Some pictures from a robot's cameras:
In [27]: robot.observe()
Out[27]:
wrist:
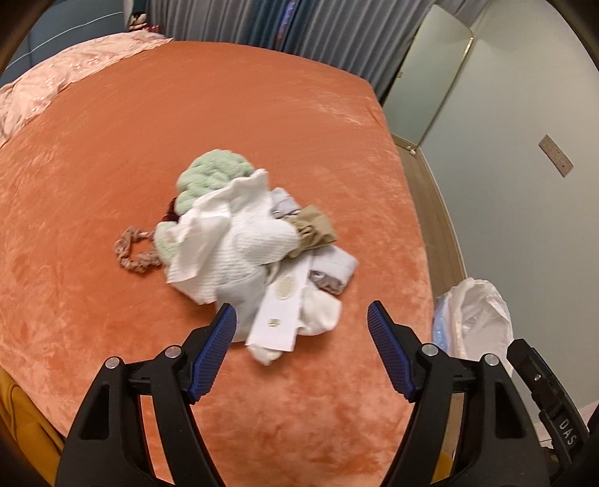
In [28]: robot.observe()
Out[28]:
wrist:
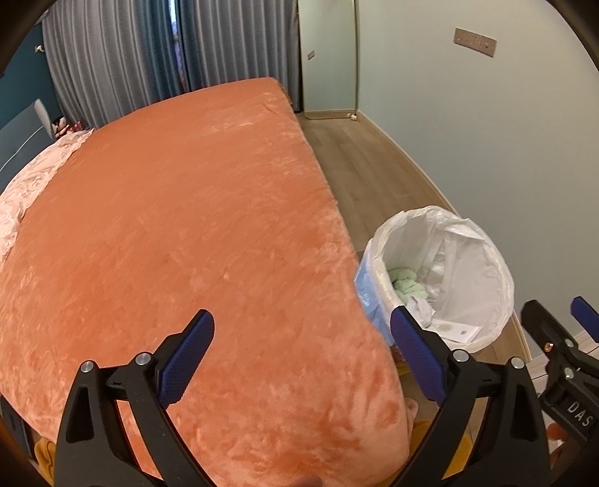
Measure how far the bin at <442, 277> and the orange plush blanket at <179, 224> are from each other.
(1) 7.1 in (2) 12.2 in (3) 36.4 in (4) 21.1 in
(4) 21.1 in

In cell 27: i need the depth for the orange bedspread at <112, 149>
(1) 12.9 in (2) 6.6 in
(1) 12.9 in

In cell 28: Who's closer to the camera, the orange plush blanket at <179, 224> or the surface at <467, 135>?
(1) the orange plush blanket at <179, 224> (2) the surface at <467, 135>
(1) the orange plush blanket at <179, 224>

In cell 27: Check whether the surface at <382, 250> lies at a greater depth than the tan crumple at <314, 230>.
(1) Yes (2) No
(1) Yes

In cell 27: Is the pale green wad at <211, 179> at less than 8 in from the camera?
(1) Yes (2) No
(2) No

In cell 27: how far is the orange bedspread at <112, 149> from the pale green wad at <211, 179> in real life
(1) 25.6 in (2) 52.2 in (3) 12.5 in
(3) 12.5 in

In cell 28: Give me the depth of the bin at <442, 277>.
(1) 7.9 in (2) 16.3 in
(2) 16.3 in

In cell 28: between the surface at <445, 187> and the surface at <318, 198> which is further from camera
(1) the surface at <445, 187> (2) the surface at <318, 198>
(1) the surface at <445, 187>

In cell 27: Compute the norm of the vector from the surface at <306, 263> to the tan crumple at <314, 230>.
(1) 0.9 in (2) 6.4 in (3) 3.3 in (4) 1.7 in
(4) 1.7 in

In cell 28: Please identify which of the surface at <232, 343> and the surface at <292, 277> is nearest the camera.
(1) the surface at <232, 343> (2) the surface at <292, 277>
(1) the surface at <232, 343>

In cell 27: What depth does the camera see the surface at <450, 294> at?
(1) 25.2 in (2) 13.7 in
(2) 13.7 in

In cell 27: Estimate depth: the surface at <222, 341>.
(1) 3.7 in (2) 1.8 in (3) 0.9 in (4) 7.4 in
(1) 3.7 in

